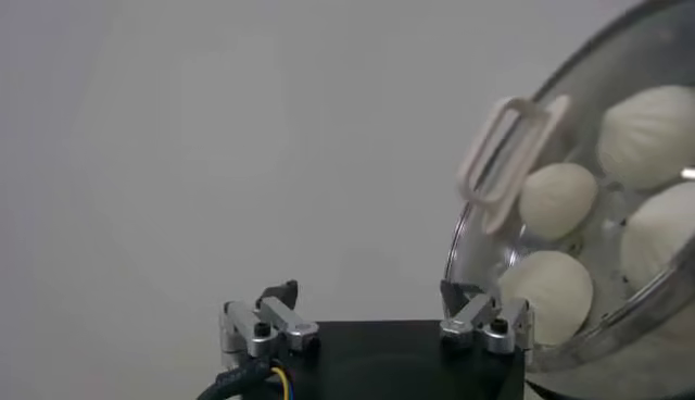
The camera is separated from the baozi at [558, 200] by 332 millimetres.
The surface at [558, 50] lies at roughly 569 millimetres from the camera.
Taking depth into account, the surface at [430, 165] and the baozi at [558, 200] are 275 millimetres apart.
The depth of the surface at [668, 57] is 290 millimetres.
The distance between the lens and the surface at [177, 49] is 577 millimetres.
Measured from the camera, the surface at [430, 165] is 593 millimetres away.
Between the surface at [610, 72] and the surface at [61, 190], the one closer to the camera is the surface at [610, 72].
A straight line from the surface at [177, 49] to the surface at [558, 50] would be 614 millimetres long.
